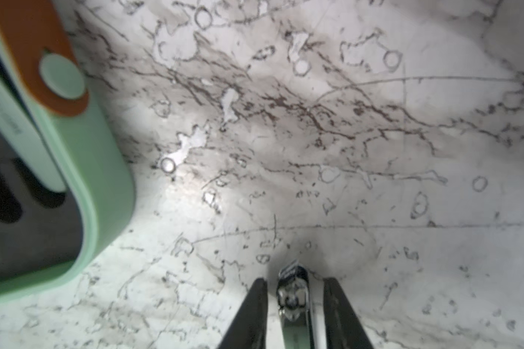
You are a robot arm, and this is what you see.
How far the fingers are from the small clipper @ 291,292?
0.4 centimeters
